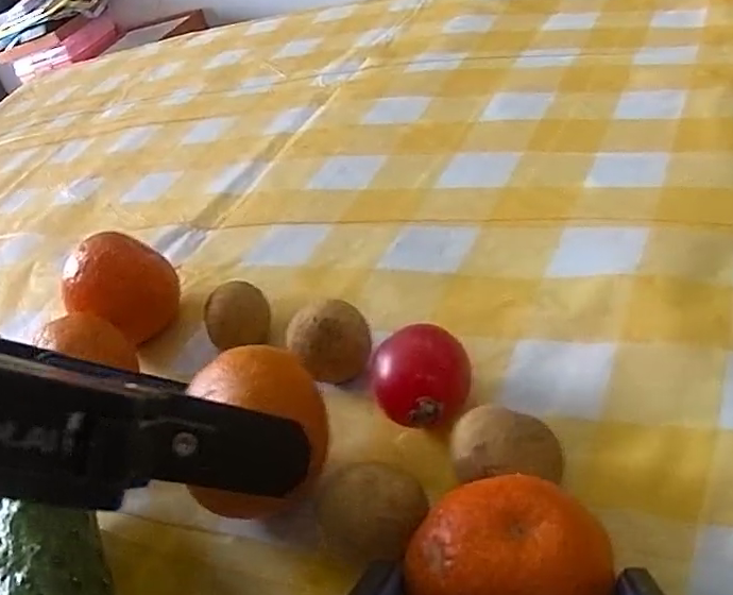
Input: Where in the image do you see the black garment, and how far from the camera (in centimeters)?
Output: This image doesn't seem to have a black garment in it.
Input: Is the gap between the camera and the spot at (266, 84) smaller than 70 centimeters?
Output: Yes
Input: How far into the scene is the green cucumber, counting from the camera? Answer in a sentence.
Output: The green cucumber appears at a camera distance of 17.5 centimeters.
Input: At which pixel can you see a yellow checked tablecloth, and how far away, in centimeters?
Output: (629, 158), 30.2 centimeters
Input: How far from the camera would you say the spot at (556, 417) is? Answer in a sentence.
Output: From the look of it, the spot at (556, 417) is 21.0 centimeters from the camera.
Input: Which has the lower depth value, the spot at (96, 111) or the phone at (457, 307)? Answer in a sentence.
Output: The camera can't see the phone from here.
